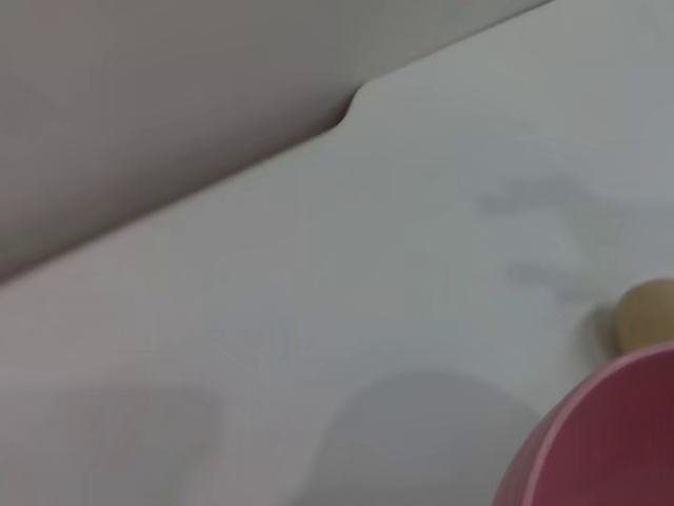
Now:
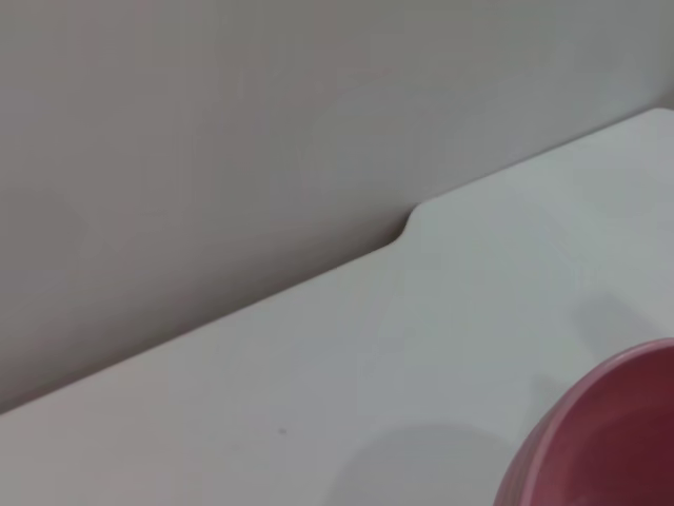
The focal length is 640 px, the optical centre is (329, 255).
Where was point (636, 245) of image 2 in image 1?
[578, 130]
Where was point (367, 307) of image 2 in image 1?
[301, 202]
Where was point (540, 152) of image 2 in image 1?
[490, 29]
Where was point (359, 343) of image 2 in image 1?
[292, 239]
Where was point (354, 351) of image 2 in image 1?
[286, 248]
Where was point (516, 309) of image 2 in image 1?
[451, 201]
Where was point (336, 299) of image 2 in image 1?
[269, 195]
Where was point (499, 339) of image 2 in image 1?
[432, 232]
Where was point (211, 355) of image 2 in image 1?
[139, 256]
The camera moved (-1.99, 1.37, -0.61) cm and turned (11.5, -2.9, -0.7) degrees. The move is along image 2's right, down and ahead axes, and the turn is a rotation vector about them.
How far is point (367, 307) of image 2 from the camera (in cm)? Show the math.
Match in image 1: (301, 202)
Lens distortion: small
Without the rotation = (301, 202) rotated by (-11.5, 2.9, 0.7) degrees = (333, 331)
Parallax in x = 333 - 367 = -34 px
Pixels from centre = 333 - 329 = 4 px
Depth = (focal length · move right - pixels from centre · move ahead) / parallax = (640 · (-1.99) - 4 · (-0.61)) / (-34) = (-1273.6 - (-2.44)) / (-34) = -1271.16 / (-34) = 37.4 cm
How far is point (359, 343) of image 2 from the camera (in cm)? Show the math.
Match in image 1: (292, 239)
Lens distortion: small
Without the rotation = (292, 239) rotated by (-11.5, 2.9, 0.7) degrees = (324, 368)
Parallax in x = 324 - 359 = -35 px
Pixels from centre = 324 - 329 = -5 px
Depth = (focal length · move right - pixels from centre · move ahead) / parallax = (640 · (-1.99) - (-5) · (-0.61)) / (-35) = (-1273.6 - 3.05) / (-35) = -1276.65 / (-35) = 36.5 cm
